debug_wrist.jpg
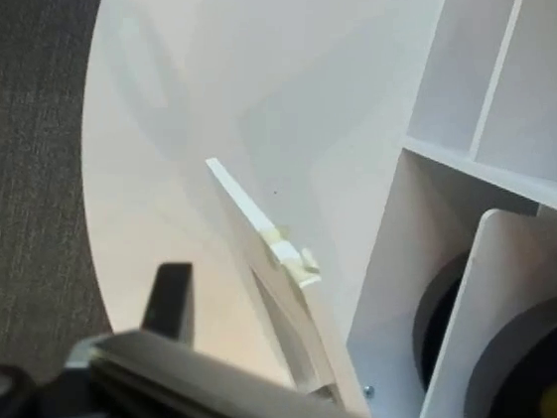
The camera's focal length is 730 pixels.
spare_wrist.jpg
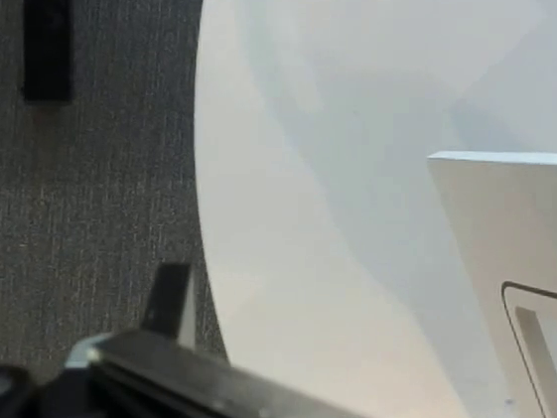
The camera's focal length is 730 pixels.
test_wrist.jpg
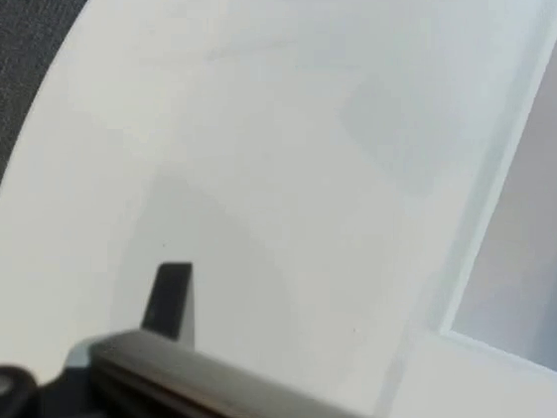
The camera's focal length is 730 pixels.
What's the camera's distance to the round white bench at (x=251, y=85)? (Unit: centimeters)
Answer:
41.4
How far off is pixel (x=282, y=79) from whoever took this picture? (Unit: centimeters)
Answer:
42.2
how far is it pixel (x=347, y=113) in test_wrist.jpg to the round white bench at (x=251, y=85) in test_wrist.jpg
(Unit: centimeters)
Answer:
6.3
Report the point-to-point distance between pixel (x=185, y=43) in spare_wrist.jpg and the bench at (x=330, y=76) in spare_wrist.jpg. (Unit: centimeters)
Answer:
76.2
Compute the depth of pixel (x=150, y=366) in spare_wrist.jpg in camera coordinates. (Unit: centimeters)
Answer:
10.6
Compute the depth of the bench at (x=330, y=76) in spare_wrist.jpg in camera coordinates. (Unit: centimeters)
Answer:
41.5
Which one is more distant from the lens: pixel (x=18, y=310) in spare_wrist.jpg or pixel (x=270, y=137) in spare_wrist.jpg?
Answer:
pixel (x=18, y=310) in spare_wrist.jpg
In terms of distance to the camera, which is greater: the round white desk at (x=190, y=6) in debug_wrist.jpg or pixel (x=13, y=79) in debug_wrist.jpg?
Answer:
pixel (x=13, y=79) in debug_wrist.jpg
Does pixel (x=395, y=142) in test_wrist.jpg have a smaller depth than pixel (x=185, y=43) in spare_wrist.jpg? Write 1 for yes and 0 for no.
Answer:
1
